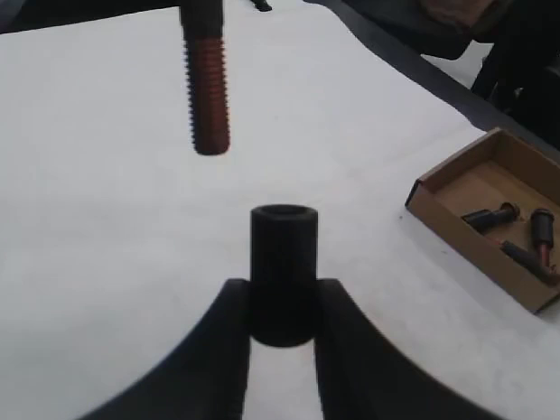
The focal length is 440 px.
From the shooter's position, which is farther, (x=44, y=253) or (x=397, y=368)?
(x=44, y=253)

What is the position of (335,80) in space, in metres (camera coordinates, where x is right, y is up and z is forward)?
(0.075, 0.173, 0.590)

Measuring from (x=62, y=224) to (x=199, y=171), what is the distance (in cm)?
13.3

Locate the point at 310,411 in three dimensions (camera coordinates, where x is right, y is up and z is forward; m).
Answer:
(0.021, -0.139, 0.318)

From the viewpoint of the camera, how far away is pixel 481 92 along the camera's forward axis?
1.417 m

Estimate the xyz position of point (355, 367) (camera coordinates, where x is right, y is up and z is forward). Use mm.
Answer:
(13, -27, 78)

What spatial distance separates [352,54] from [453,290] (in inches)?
15.17

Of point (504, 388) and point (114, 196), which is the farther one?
point (114, 196)

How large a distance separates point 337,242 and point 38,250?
256mm

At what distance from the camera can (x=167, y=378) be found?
0.242 feet

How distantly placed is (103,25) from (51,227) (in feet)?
1.128

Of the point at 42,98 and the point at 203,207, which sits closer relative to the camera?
the point at 203,207

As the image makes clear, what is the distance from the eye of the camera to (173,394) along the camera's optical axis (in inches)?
2.74

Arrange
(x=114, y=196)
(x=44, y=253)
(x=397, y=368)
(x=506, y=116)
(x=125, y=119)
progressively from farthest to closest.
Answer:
(x=506, y=116)
(x=125, y=119)
(x=114, y=196)
(x=44, y=253)
(x=397, y=368)

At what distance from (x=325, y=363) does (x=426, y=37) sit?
58.41 inches

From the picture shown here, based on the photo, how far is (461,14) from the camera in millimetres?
1333

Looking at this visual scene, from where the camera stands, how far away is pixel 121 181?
0.430 meters

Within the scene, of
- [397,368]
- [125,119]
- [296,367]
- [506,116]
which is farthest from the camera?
[506,116]

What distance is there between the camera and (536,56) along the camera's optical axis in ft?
4.667

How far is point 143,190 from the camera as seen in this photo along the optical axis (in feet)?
1.397

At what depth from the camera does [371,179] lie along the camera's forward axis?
477 millimetres

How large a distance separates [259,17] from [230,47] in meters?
0.102

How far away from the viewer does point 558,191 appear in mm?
479
